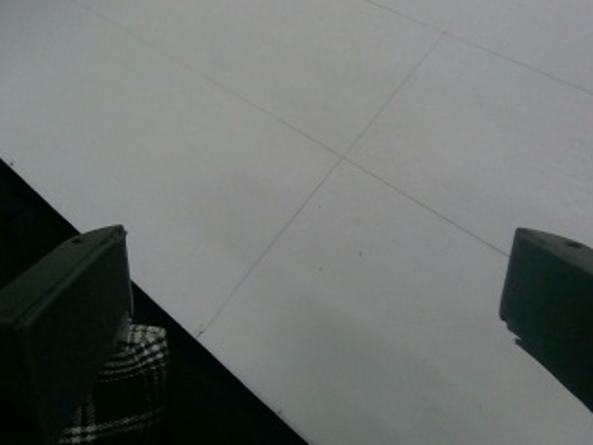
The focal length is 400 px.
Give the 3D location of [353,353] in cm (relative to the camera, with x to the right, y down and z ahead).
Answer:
(2.3, 5.4, 16.7)

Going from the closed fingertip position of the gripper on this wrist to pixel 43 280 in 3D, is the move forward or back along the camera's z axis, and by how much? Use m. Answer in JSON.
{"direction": "back", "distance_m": 0.047}

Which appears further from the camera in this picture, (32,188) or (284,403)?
(32,188)

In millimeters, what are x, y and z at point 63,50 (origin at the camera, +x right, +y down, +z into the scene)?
(-151, -111, 253)

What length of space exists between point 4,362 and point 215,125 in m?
0.18

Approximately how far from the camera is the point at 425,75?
211mm

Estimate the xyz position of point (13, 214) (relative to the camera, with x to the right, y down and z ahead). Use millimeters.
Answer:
(-175, -5, 239)

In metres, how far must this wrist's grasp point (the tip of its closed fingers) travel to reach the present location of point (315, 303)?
0.07

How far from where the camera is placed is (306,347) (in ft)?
0.56

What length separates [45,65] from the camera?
0.819 feet

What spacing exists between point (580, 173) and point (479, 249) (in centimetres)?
5.8

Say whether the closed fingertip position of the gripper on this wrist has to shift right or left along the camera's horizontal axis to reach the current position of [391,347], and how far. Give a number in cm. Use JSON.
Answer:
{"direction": "right", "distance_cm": 3.5}

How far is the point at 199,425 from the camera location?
0.17m

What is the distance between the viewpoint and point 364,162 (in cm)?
19.7

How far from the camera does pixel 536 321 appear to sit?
8.6 cm

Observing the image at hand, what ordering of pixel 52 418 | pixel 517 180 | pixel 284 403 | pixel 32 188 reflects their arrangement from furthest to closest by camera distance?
pixel 32 188, pixel 517 180, pixel 284 403, pixel 52 418

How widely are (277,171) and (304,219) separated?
1.17 inches

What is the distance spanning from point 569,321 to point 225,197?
153mm

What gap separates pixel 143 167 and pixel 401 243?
0.14 meters

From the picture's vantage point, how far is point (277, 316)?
0.18 m

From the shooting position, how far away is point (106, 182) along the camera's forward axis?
0.21 metres

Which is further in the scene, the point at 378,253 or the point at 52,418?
the point at 378,253

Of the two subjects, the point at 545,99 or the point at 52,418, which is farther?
the point at 545,99

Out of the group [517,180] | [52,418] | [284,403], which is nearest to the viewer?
[52,418]

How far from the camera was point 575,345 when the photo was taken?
0.08 m

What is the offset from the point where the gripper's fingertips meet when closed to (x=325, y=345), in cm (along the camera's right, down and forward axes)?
(0.8, 4.5, 5.6)

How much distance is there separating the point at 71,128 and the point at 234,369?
0.17 metres
